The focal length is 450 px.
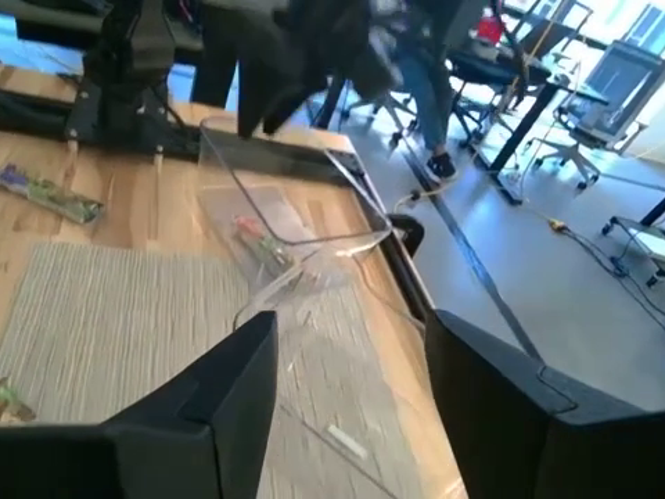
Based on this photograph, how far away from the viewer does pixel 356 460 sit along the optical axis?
15.64 inches

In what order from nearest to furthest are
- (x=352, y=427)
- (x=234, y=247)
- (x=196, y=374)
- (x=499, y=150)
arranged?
(x=196, y=374), (x=352, y=427), (x=234, y=247), (x=499, y=150)

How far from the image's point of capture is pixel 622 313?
97.52 inches

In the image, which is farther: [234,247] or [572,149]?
[572,149]

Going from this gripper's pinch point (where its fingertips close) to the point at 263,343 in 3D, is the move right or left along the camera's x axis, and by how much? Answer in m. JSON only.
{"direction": "left", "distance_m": 0.018}

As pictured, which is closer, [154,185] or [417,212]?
[154,185]

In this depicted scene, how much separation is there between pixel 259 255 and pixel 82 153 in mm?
274

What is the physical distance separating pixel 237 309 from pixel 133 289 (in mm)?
106

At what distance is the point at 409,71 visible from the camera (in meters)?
2.735

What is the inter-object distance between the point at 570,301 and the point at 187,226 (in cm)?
234.3

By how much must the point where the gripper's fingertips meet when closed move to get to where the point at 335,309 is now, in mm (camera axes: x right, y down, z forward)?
(-2, 51, 415)

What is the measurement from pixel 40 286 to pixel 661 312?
10.246 feet

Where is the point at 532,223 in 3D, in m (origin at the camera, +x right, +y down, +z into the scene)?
(1.272, -0.163, 2.934)

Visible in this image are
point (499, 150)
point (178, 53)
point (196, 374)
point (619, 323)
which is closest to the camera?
point (196, 374)

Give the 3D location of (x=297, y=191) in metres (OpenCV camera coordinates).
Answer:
(-0.054, -0.087, 0.680)

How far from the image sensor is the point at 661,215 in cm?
316.8

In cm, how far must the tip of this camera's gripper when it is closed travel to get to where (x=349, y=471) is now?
32.8

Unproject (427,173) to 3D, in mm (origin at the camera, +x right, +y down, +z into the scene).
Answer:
(592, -475, 2871)

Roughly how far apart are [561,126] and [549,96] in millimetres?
785

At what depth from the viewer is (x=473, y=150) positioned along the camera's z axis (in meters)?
3.539

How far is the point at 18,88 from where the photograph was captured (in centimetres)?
60.6

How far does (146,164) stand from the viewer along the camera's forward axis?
596mm

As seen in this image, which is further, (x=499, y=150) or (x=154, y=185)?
(x=499, y=150)

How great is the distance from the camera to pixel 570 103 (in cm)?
354.0

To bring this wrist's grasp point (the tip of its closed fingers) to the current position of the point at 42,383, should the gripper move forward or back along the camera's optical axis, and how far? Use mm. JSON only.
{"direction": "forward", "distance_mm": 234}

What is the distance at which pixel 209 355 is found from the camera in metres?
0.081

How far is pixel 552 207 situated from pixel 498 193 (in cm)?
45.0
